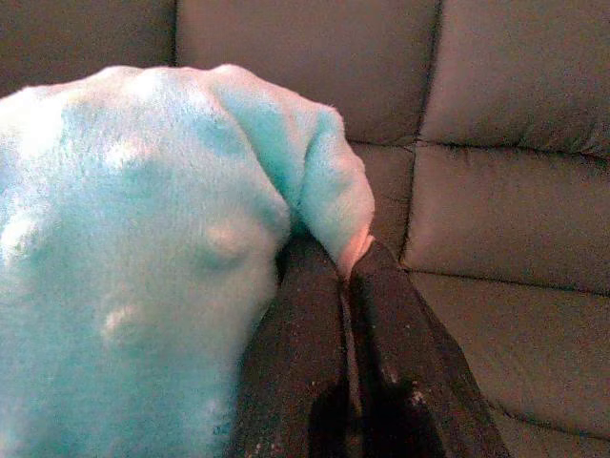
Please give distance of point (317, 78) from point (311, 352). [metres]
I get 0.765 metres.
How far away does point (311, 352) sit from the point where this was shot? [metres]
That's 0.061 metres.
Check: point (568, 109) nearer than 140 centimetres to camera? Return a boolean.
true
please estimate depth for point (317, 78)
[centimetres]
The camera is 76.0 centimetres from point (317, 78).
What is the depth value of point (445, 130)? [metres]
Depth: 0.774 metres.
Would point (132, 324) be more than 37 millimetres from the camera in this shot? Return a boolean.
true
